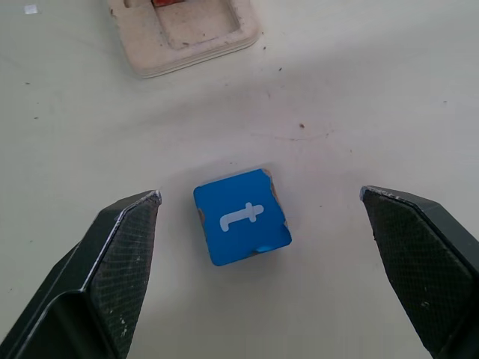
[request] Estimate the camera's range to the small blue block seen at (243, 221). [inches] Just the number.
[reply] 4.2
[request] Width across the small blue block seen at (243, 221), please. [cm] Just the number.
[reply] 2.9
